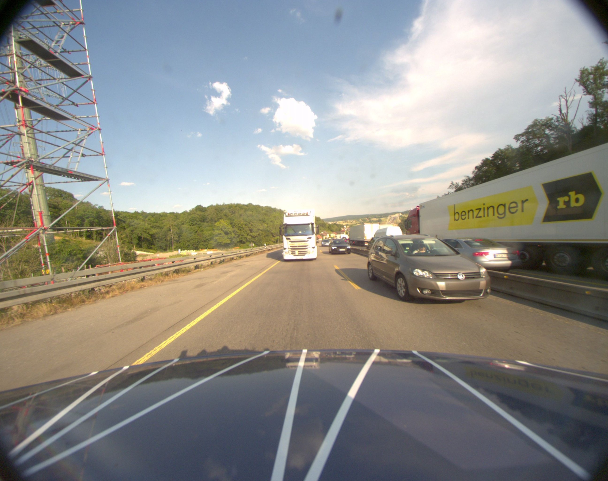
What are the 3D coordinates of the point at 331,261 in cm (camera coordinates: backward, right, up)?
(-1518, 186, -134)

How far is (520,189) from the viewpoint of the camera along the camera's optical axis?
8.53 meters

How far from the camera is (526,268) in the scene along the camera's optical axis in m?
6.73

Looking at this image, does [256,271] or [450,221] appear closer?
[256,271]

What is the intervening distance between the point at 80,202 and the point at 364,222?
33.0 meters

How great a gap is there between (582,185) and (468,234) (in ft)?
16.3

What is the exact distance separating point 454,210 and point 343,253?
1150 centimetres

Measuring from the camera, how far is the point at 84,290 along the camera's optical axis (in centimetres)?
590

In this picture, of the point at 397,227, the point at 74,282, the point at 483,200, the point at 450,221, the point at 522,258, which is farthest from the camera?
the point at 397,227

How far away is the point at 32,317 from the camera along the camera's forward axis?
482 cm

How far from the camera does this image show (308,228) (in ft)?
56.7

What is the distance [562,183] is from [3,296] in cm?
1548

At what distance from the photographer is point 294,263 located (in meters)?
15.3

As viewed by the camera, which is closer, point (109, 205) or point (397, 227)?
point (109, 205)

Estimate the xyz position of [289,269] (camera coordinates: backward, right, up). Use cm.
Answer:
(-1217, -89, -153)

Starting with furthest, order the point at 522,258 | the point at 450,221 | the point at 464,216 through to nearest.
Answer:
the point at 450,221, the point at 464,216, the point at 522,258

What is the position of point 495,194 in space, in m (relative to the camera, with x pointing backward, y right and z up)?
(-9.69, 8.64, 2.20)

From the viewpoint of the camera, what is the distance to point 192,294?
7.01 meters

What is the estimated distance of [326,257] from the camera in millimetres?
18540

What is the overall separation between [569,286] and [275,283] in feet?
30.4

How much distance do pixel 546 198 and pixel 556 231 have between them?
1.23 meters

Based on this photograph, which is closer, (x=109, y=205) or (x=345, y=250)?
(x=109, y=205)

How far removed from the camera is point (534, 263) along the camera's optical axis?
8188 mm
